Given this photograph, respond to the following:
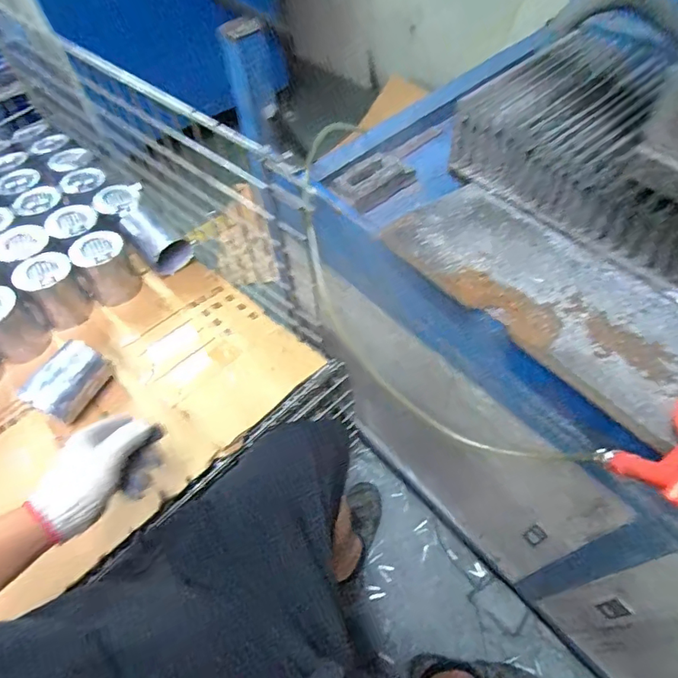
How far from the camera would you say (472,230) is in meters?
0.553

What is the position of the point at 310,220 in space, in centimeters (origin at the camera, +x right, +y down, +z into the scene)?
(-3.7, -15.0, 59.6)

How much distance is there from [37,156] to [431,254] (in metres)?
1.024

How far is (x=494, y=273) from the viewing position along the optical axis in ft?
1.661

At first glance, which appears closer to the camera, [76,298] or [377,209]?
[377,209]

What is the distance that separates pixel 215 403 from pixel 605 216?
624 mm

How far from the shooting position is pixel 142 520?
0.679 m

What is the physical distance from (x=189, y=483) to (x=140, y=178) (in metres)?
0.611

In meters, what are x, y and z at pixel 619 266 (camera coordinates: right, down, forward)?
(0.315, -0.082, 0.529)

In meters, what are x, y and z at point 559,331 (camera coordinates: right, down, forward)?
(0.215, -0.007, 0.458)

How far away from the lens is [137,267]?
0.949 meters

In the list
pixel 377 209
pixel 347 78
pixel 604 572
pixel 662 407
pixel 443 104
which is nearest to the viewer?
pixel 662 407

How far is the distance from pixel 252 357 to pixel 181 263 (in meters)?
0.280

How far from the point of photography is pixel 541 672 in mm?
949

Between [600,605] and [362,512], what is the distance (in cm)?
52.5

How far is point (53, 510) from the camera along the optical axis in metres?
0.493

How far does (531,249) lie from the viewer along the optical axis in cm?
53.6

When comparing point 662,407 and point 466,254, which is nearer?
point 662,407

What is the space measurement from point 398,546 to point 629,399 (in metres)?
0.855

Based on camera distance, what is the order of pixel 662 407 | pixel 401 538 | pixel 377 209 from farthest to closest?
pixel 401 538 → pixel 377 209 → pixel 662 407

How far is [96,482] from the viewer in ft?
1.685

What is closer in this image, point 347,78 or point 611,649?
point 611,649

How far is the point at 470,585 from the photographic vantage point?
1063mm
